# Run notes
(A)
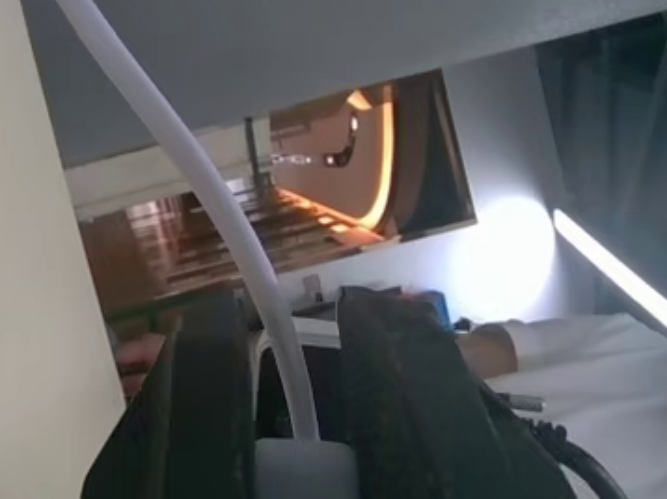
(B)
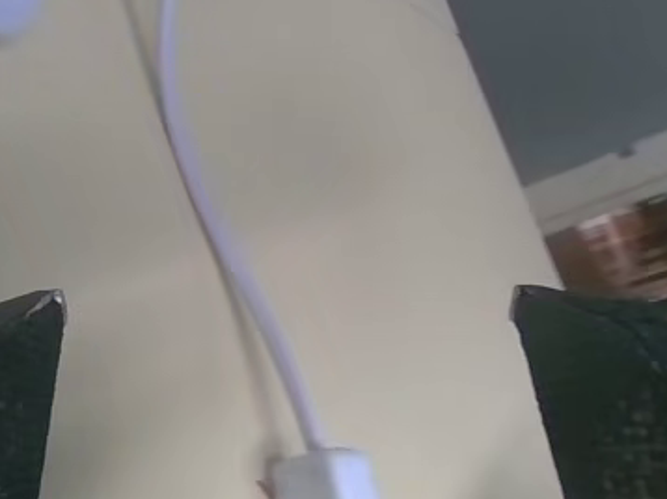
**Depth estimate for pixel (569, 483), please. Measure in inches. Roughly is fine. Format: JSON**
{"result_in": 4}

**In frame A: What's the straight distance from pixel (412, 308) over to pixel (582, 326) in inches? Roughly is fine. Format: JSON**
{"result_in": 37}

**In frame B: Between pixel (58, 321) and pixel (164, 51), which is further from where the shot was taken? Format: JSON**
{"result": "pixel (164, 51)"}

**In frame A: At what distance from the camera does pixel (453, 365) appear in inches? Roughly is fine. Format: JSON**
{"result_in": 3}

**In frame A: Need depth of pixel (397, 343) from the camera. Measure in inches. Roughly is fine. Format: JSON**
{"result_in": 3}

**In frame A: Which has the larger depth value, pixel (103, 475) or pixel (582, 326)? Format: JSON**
{"result": "pixel (582, 326)"}

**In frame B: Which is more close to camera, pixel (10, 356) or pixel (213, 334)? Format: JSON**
{"result": "pixel (10, 356)"}

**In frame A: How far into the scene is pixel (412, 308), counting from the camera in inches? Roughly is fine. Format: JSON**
{"result_in": 3}

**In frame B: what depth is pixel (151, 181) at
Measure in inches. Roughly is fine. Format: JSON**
{"result_in": 8}

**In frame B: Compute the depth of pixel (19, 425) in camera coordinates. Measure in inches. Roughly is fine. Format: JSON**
{"result_in": 3}

